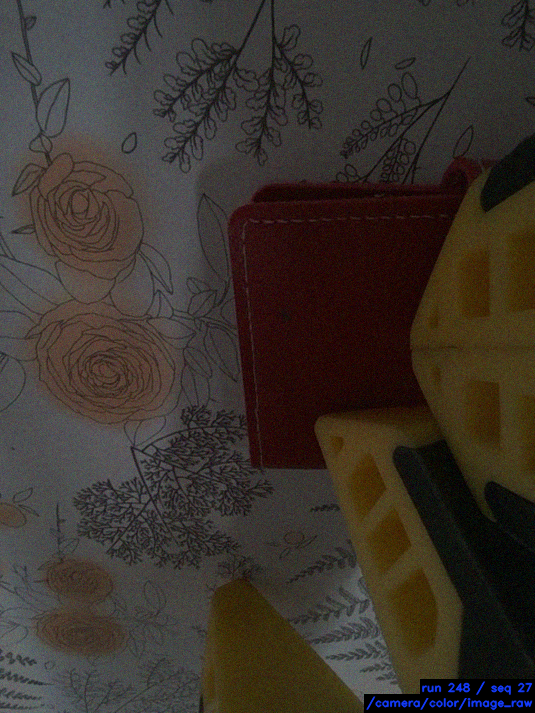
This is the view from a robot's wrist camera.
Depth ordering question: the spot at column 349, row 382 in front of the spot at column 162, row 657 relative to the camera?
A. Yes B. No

A

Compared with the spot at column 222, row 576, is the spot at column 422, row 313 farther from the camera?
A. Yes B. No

B

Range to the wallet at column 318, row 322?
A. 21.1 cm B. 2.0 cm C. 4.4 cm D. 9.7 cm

D

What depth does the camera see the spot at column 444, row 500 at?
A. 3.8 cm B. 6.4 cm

B

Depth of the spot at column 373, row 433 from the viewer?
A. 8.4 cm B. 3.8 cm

A

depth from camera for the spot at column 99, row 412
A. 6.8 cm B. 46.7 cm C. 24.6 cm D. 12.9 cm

D

